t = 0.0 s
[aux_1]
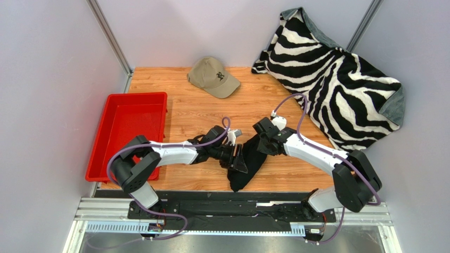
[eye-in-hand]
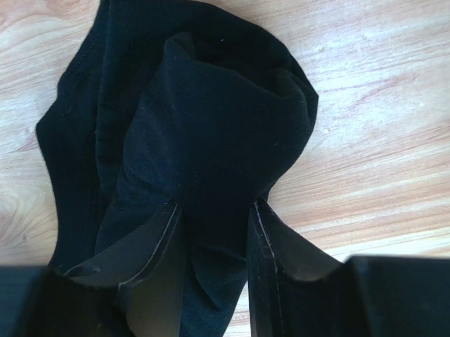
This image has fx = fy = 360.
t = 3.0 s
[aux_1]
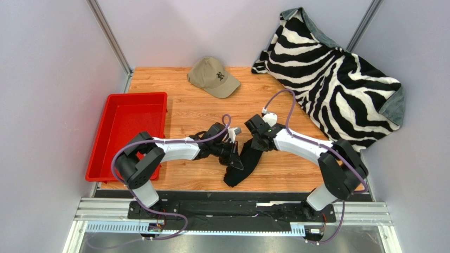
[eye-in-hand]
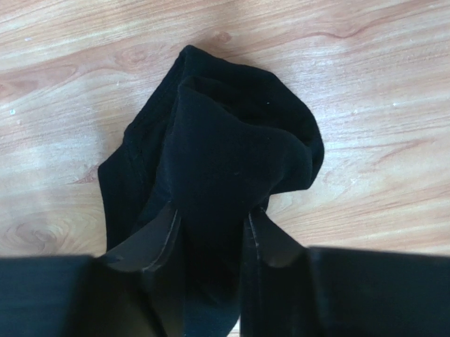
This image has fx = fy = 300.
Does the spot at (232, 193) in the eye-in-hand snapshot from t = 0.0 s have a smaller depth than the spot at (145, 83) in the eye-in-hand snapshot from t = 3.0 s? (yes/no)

Yes

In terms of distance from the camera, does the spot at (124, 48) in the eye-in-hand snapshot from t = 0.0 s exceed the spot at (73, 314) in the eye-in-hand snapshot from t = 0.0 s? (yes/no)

Yes

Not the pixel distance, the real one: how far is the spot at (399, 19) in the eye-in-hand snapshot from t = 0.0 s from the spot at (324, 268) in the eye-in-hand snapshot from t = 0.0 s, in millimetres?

129 mm

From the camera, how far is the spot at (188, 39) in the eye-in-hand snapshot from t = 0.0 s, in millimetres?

148 mm

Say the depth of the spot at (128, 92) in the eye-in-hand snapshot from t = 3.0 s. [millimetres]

166 mm

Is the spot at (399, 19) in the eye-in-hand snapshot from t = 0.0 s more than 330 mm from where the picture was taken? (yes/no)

No

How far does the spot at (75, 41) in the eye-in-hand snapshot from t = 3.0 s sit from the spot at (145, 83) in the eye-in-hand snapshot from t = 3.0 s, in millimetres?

44 mm

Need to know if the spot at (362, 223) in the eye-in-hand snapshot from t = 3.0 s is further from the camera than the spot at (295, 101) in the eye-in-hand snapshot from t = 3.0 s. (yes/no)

Yes

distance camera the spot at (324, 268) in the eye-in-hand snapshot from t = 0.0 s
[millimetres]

74 mm

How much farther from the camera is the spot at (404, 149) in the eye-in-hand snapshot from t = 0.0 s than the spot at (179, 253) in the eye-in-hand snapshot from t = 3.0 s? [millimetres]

86 mm

